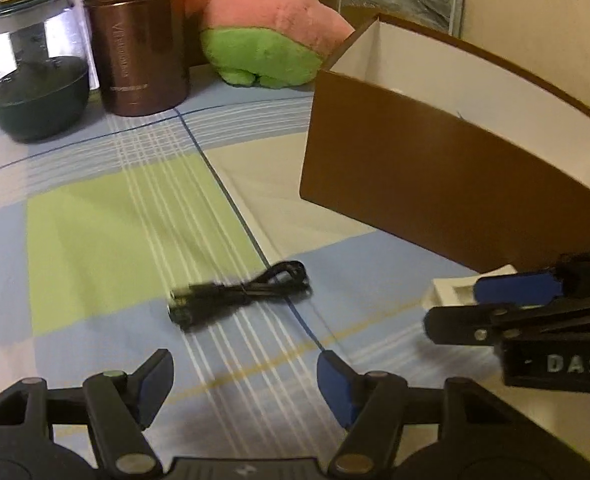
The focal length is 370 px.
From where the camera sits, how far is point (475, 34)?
19.31 inches

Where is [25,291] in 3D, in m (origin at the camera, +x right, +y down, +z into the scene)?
(-0.191, 0.034, 0.215)

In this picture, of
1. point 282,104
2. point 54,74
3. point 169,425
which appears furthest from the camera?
point 282,104

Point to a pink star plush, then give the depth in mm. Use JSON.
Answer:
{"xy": [270, 17], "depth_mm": 357}

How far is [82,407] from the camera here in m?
0.078

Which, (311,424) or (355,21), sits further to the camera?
(355,21)

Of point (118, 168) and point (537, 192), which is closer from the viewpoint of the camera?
point (537, 192)

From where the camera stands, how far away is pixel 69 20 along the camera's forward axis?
0.288 m

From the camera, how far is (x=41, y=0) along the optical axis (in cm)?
23.7

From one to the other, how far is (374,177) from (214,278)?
13.6 cm

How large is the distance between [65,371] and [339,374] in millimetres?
174

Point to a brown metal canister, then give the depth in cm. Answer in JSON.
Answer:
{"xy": [136, 32], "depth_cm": 30.9}

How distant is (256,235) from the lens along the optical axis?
28.2 cm

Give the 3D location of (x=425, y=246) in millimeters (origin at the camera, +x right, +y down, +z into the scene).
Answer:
(107, 4, 295)

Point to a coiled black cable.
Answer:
[235, 295]

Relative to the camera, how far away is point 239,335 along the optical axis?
226 mm

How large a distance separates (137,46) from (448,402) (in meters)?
0.389

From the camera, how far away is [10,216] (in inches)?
10.08

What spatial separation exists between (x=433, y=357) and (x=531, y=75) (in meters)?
0.357

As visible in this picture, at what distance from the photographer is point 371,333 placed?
24.0 cm
